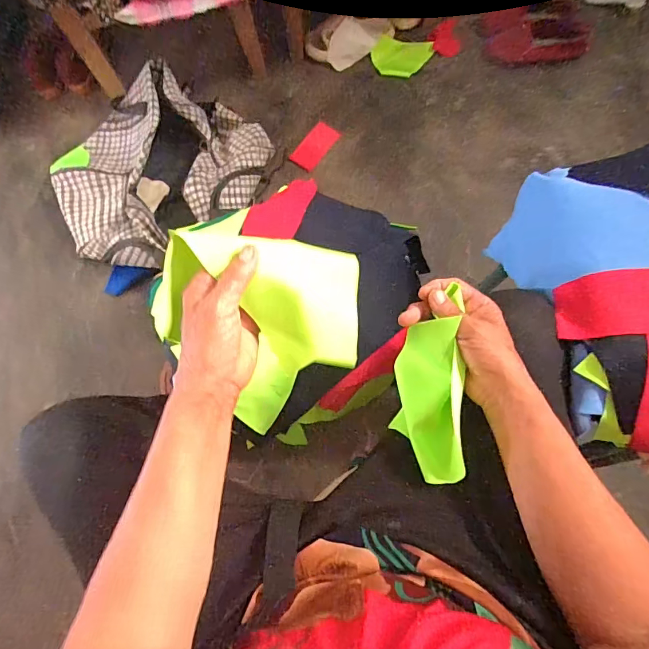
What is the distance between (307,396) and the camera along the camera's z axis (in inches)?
22.40

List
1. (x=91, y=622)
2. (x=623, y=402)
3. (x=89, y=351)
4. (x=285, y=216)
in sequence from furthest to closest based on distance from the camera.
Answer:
(x=89, y=351), (x=285, y=216), (x=623, y=402), (x=91, y=622)

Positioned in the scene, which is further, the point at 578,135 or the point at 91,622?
the point at 578,135

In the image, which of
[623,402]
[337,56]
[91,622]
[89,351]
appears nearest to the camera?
[91,622]

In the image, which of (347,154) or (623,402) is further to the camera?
(347,154)

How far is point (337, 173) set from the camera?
1.037 m

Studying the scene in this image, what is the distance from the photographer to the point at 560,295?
447mm

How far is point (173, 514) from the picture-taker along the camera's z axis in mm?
320

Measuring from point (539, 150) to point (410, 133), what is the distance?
0.297m

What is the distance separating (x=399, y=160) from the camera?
1.051 metres

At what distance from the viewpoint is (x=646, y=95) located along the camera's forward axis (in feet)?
3.175

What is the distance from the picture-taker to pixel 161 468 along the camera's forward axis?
324 millimetres

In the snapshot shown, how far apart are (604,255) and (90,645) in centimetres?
54.5

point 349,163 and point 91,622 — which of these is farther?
point 349,163

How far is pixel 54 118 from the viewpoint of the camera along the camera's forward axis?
1081 millimetres

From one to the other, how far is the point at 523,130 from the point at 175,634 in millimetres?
1141

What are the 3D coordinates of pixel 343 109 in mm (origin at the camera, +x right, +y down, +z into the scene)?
(46, -534, 1089)

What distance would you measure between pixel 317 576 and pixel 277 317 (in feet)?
0.760

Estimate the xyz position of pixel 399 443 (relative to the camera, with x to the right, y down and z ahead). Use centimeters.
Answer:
(7.9, 12.5, 46.3)

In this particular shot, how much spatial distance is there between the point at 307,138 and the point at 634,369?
0.865 m

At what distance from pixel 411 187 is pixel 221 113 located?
0.469m

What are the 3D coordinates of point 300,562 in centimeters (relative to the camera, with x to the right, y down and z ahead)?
(-2.1, 21.5, 39.7)

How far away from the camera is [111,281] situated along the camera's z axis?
0.984 meters
